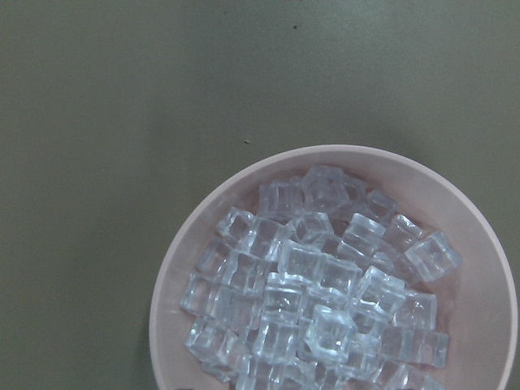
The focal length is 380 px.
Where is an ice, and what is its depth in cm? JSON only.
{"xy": [432, 257], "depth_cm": 24.1}
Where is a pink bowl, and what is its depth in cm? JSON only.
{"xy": [477, 296], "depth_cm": 22.6}
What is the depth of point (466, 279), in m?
0.234
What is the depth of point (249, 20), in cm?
28.9
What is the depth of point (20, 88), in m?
0.288
